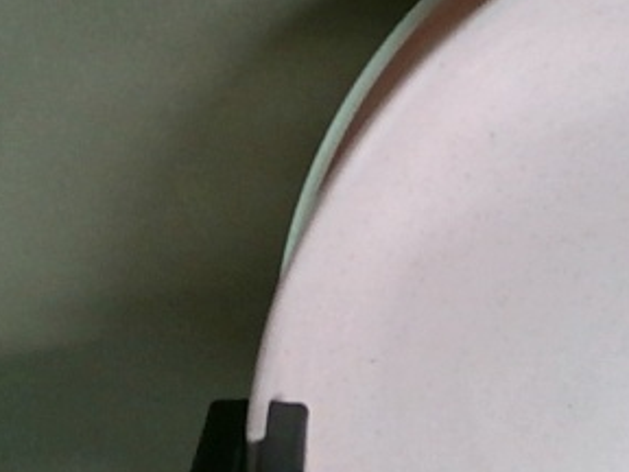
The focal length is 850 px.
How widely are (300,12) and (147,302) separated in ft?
0.245

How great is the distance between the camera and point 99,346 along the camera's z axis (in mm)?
197

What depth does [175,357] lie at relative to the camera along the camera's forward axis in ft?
0.664

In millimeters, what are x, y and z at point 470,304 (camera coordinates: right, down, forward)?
(34, 15, 186)

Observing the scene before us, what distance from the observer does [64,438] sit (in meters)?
0.201

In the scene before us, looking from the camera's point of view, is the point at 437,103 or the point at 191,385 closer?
the point at 437,103

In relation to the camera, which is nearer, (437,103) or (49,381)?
(437,103)

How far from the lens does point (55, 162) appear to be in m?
0.180

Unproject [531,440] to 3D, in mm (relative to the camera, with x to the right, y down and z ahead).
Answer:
(51, 48, 204)

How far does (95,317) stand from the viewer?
19.4 centimetres

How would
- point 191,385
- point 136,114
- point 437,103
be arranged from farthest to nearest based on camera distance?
point 191,385, point 136,114, point 437,103

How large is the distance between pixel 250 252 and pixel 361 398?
4.4cm

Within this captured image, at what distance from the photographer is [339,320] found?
6.71 inches

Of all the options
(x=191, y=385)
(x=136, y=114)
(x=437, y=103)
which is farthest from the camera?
(x=191, y=385)

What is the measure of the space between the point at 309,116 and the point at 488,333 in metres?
0.063

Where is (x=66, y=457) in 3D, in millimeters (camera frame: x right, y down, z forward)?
(-58, 52, 203)

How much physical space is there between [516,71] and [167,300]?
0.307 ft

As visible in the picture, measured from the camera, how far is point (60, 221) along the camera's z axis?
18.5 centimetres

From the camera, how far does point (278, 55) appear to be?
0.186 m

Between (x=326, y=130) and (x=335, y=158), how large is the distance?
0.049ft

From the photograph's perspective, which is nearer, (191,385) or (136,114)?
(136,114)

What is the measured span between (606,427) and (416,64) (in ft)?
0.354

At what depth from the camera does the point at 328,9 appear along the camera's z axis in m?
0.185
